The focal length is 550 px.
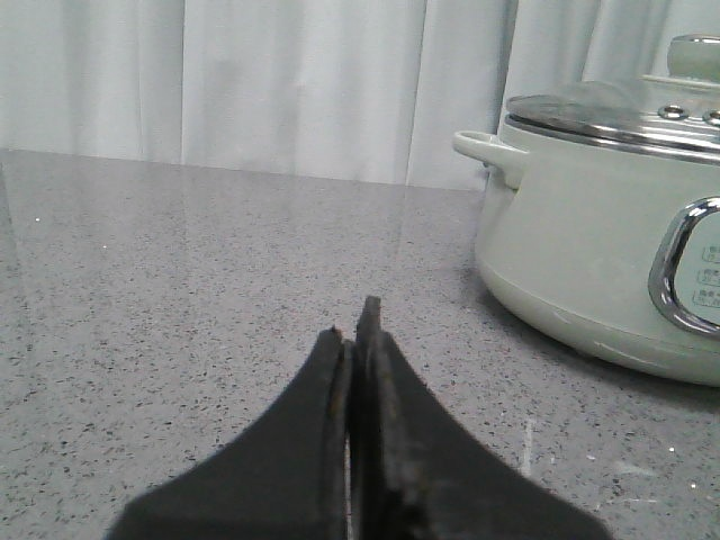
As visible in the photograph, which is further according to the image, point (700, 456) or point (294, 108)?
point (294, 108)

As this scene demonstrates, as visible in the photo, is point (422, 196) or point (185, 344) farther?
point (422, 196)

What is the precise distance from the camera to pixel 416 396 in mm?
91

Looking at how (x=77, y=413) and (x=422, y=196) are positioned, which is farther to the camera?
(x=422, y=196)

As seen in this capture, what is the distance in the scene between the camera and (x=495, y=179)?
37.2cm

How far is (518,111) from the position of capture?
14.04 inches

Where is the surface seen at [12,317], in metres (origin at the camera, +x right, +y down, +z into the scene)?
(-0.209, 0.044, 0.334)

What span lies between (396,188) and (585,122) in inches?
18.00

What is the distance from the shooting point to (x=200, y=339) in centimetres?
32.7

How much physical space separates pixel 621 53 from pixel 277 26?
1.479 ft

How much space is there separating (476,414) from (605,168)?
146 millimetres

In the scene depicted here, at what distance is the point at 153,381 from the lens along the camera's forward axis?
28.3cm

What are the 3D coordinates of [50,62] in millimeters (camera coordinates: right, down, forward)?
(-406, -239, 727)

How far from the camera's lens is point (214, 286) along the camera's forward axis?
400 millimetres

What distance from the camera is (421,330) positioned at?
361mm

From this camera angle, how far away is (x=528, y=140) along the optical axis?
0.340 metres

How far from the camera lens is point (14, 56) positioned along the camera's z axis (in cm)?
72.4

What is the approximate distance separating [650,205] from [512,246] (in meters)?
0.088

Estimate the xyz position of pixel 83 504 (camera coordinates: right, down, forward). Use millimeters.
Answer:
(-103, 96, 206)

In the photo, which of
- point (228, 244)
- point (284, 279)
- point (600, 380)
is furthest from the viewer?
point (228, 244)

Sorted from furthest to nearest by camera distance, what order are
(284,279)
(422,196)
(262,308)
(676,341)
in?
(422,196)
(284,279)
(262,308)
(676,341)

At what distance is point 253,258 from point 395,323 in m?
0.152

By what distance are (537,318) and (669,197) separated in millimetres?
105
